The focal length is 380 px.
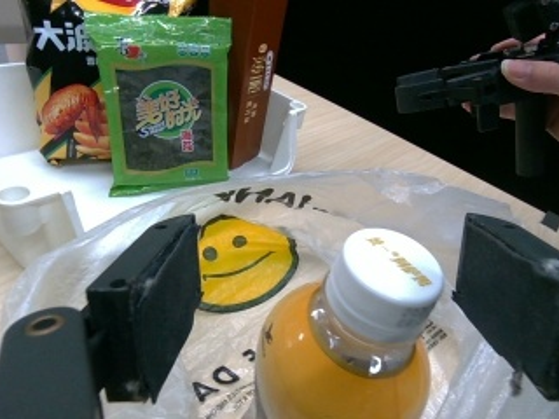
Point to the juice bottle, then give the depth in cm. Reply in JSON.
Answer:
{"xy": [348, 348], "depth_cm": 11.0}

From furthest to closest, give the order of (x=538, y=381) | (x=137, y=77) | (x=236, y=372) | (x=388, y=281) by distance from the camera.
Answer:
(x=137, y=77) → (x=236, y=372) → (x=388, y=281) → (x=538, y=381)

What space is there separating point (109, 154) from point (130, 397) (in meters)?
0.339

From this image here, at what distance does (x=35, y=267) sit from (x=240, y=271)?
6.55 inches

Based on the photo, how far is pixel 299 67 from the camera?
1.310m

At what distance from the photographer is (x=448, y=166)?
0.556 metres

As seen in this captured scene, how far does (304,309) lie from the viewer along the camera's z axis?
12.4cm

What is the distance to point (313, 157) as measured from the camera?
0.494 metres

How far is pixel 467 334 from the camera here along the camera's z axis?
298 mm

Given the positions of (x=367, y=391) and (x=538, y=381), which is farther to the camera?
(x=367, y=391)

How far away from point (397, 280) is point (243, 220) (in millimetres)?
223

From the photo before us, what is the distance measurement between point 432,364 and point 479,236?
0.748ft

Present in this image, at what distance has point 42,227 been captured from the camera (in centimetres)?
23.9

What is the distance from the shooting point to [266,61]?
0.378 m

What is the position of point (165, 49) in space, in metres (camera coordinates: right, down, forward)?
(-0.095, -0.133, 0.319)

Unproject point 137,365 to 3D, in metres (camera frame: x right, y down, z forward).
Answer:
(-0.026, 0.028, 0.070)

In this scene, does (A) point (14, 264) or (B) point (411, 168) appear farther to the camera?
(B) point (411, 168)

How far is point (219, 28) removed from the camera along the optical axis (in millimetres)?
337
